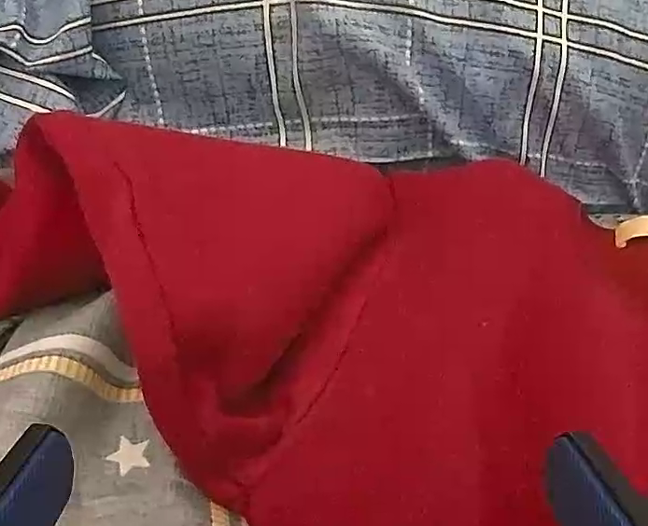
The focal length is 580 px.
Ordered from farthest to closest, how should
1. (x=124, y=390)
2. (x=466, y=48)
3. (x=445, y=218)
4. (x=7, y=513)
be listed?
(x=466, y=48)
(x=445, y=218)
(x=124, y=390)
(x=7, y=513)

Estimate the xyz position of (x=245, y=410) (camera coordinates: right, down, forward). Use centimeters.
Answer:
(-2.4, 4.5, 17.1)

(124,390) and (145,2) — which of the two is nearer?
(124,390)

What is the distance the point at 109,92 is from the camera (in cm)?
31.2

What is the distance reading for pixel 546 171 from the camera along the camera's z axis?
1.039 ft

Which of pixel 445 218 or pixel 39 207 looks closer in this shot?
pixel 39 207

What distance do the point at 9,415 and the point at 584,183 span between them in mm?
318

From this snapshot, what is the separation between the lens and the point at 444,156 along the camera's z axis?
1.043 ft

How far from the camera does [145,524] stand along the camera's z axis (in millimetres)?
159

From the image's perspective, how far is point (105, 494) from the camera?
16.9 cm

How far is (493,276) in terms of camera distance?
8.33 inches

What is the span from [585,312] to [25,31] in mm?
310

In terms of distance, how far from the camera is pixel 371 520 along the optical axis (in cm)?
14.5

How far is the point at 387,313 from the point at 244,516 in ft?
0.271

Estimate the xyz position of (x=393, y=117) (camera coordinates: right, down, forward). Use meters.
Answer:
(0.038, -0.080, 0.307)

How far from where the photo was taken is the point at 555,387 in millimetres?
170

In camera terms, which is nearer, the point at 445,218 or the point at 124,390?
the point at 124,390

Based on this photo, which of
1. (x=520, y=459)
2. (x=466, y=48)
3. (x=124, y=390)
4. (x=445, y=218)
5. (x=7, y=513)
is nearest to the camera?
(x=7, y=513)

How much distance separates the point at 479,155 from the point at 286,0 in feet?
0.445

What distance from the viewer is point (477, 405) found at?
16.5 cm

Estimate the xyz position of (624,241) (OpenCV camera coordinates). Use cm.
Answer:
(15.8, -1.2, 27.3)

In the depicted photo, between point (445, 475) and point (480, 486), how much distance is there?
10 millimetres

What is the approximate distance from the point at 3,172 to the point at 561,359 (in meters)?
0.275
